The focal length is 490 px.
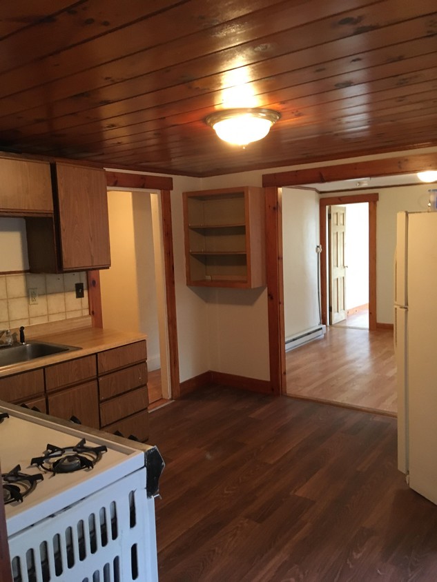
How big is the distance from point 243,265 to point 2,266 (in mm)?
2264

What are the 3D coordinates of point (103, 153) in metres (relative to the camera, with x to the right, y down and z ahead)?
(-0.86, -1.04, 3.68)

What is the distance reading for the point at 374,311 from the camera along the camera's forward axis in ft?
25.4

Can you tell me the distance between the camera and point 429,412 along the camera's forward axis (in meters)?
2.79

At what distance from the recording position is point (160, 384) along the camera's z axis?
17.1 ft

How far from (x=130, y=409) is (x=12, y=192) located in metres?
1.72

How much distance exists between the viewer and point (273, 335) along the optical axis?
4742 mm

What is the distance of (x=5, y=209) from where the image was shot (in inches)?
121

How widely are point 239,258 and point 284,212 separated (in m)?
1.87

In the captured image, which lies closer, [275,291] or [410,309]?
[410,309]

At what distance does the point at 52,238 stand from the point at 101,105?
1346 millimetres

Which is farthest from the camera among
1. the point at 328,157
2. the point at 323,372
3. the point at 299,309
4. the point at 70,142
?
the point at 299,309

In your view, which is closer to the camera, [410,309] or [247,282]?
[410,309]

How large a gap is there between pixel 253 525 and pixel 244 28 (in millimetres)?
2406

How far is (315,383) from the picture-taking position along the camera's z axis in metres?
5.15

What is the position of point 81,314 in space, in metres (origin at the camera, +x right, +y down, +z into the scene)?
(-1.13, 0.19, 4.02)

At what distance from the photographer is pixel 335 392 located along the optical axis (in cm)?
482

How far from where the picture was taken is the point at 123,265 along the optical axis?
18.3 feet

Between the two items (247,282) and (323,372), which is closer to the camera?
(247,282)

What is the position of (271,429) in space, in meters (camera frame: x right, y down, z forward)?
(0.43, 1.13, 3.96)

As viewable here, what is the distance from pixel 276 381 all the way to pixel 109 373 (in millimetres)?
1930

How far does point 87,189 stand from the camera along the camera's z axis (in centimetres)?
354

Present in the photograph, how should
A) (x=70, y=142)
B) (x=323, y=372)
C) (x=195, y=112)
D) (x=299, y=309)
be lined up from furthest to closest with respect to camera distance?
(x=299, y=309) → (x=323, y=372) → (x=70, y=142) → (x=195, y=112)
